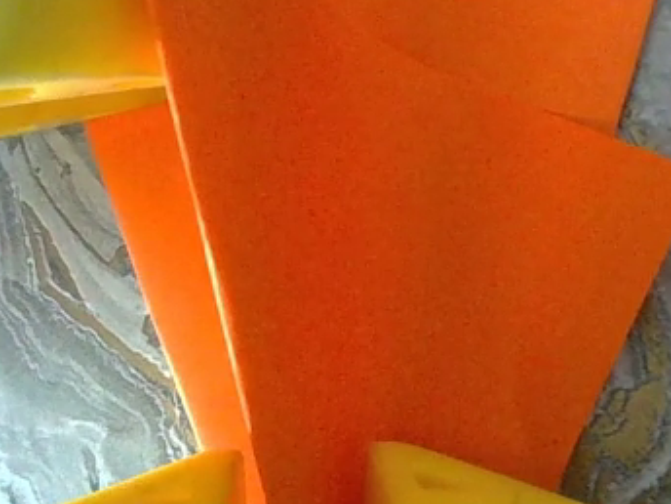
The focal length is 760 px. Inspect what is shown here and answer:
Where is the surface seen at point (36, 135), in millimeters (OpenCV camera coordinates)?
(-52, -20, 129)

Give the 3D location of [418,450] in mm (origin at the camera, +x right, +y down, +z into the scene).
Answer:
(9, 23, 90)

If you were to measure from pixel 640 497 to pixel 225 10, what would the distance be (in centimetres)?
6.9

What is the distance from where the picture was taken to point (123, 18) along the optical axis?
0.07 m

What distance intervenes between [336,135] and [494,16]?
2.4 centimetres

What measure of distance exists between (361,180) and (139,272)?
42 mm

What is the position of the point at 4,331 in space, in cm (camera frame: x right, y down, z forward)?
(-5.8, 1.4, 13.1)

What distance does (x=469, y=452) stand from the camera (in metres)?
0.09

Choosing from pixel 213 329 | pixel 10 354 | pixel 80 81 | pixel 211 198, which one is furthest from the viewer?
pixel 10 354

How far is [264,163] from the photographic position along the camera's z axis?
8.6cm

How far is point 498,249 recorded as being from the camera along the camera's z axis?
9.1cm

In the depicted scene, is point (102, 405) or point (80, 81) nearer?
point (80, 81)

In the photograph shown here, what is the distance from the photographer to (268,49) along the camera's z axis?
0.276 feet

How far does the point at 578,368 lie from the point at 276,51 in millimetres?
49

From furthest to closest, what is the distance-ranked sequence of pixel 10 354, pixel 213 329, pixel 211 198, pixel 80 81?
pixel 10 354
pixel 213 329
pixel 211 198
pixel 80 81

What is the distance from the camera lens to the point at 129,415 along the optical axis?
0.12m

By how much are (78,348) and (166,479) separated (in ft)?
0.16

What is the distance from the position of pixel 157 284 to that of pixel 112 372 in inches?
0.72

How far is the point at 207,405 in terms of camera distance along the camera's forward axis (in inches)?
4.30

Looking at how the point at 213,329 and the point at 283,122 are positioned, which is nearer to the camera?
the point at 283,122

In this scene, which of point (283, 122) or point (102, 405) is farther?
point (102, 405)

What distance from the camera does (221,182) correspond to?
84 mm

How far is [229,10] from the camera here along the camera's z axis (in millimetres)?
78
